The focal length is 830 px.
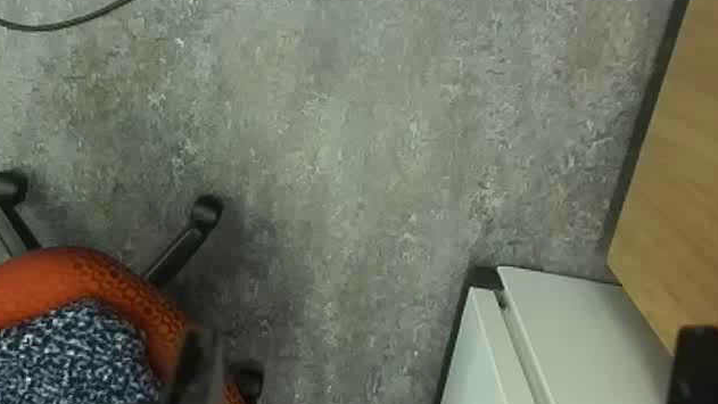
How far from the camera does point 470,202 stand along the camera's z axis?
1.454 meters

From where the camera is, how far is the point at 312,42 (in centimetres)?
137.5

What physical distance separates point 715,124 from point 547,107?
0.369 m

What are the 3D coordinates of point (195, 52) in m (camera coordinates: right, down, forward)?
(-0.274, -0.248, 1.388)

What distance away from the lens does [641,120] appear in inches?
54.85

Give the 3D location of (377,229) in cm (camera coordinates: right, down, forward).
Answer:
(3.0, 4.9, 147.8)

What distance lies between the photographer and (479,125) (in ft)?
4.618

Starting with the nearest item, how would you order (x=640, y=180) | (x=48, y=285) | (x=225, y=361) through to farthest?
1. (x=48, y=285)
2. (x=640, y=180)
3. (x=225, y=361)

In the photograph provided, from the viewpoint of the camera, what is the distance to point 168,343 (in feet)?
3.323

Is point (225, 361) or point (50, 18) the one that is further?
point (225, 361)

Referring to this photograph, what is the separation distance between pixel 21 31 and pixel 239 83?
0.382m

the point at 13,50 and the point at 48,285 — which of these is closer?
the point at 48,285

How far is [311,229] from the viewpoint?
1485mm

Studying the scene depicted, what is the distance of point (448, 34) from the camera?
136.2cm

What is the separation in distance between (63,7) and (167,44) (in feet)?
0.604

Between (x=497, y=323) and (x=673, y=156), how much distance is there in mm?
339

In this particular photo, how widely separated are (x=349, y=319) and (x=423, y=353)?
0.499 ft

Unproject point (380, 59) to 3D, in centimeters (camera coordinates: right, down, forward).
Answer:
(3.3, -23.0, 137.9)

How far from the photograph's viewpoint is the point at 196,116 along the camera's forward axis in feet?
4.674

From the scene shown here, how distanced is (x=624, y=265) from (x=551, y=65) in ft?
1.099

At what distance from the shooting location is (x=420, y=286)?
1.512 metres

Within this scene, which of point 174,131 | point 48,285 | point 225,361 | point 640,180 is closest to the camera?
point 48,285
